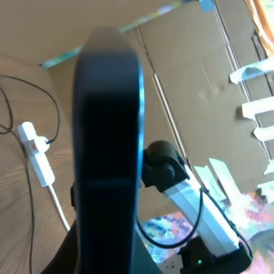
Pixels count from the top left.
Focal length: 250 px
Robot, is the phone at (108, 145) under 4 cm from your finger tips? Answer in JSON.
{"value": false}

